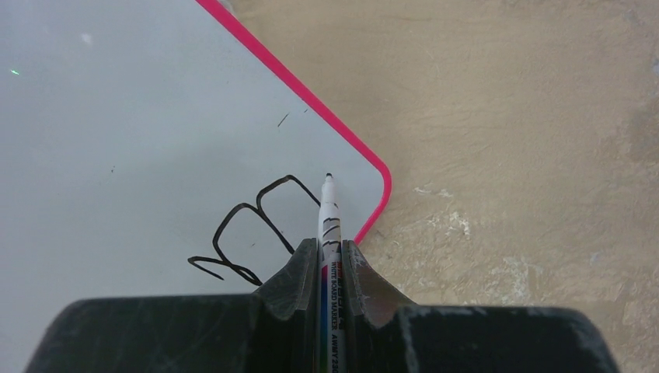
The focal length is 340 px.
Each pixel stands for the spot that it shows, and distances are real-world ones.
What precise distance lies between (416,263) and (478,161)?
8.8 centimetres

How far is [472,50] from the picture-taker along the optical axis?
256 mm

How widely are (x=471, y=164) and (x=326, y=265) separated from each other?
18.1 cm

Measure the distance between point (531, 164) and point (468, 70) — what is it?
84mm

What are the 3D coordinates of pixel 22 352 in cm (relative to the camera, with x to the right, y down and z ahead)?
(-14.4, 7.4, 15.3)

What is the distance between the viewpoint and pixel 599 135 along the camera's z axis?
0.780ft

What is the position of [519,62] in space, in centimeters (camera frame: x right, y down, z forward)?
(13.7, -9.6, 25.1)

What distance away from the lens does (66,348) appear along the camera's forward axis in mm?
31

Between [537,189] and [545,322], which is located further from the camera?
[537,189]

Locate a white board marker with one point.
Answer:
(329, 225)

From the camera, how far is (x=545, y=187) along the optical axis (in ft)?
0.79

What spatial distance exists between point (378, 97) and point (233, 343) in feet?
0.82

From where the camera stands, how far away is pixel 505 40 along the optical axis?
25.4 cm

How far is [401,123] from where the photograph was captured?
25.8 centimetres

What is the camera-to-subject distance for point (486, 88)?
0.826 feet

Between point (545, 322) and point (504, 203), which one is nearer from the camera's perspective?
point (545, 322)

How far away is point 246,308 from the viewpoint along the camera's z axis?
1.32 inches

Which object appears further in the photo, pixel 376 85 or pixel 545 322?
pixel 376 85
